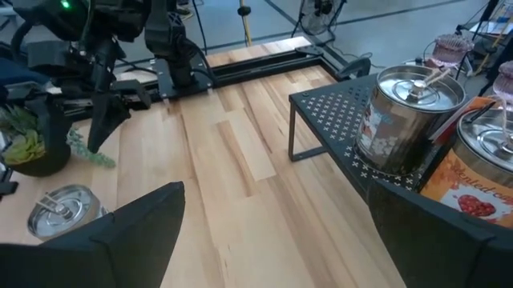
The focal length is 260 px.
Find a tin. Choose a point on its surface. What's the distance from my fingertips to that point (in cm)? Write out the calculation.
Where the fingertips would meet: at (279, 189), depth ≈ 10.9 cm
Tin: at (410, 107), depth ≈ 22.2 cm
Forward = object depth - fingertip depth = 22.2 - 10.9 = 11.3 cm
Right of the fingertips ≈ 12.4 cm
Down from the fingertips ≈ -5.1 cm
Straight-line distance = √(forward² + right² + down²) = √(11.3² + 12.4² + (-5.1)²) = 17.5 cm
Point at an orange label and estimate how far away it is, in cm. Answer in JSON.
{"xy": [457, 186], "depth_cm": 20.2}
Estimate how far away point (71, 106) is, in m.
0.37
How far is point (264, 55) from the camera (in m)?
0.77
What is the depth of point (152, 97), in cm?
62.2
